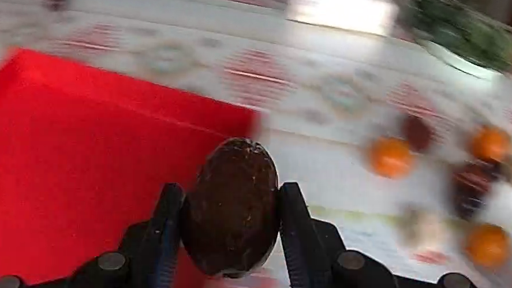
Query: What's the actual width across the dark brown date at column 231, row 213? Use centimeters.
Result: roughly 2.9 centimeters
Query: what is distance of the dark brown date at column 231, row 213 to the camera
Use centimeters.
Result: Approximately 9.9 centimeters.
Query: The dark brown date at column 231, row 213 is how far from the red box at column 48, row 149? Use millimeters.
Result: Roughly 196 millimeters in a straight line.
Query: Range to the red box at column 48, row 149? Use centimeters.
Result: 24.0 centimeters from the camera.
